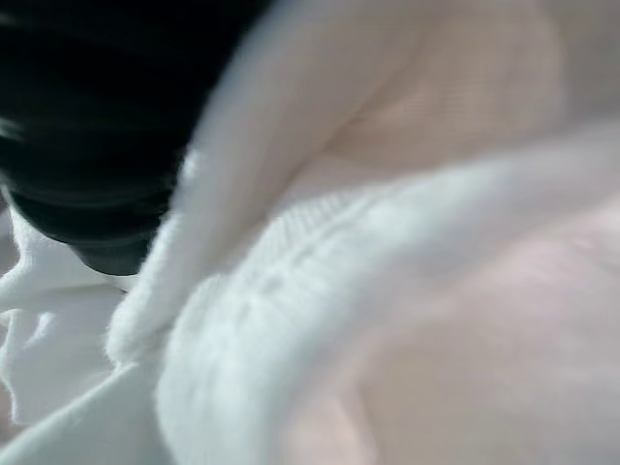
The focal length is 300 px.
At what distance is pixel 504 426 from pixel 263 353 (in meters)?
0.051

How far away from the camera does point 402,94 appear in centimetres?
6.5

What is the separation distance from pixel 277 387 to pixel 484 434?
0.043 m

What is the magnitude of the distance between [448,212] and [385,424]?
4.8 centimetres

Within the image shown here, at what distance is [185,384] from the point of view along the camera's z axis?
0.225 ft

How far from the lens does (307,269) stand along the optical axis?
0.065 metres

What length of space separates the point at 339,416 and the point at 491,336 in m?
0.037

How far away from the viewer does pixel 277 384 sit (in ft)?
0.208

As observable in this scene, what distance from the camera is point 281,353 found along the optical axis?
0.210ft

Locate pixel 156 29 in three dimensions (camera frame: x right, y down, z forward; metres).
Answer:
(-0.018, -0.029, 0.041)

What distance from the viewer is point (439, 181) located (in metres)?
0.069

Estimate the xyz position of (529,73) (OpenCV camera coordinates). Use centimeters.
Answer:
(5.4, -4.0, 7.1)

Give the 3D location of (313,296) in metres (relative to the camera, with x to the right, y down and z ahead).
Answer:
(0.004, 0.011, 0.064)

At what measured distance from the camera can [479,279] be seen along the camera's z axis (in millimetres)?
68

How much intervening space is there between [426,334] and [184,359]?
55mm

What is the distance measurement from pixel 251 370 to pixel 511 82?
8.7cm

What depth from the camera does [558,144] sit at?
72mm

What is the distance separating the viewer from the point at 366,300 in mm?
64
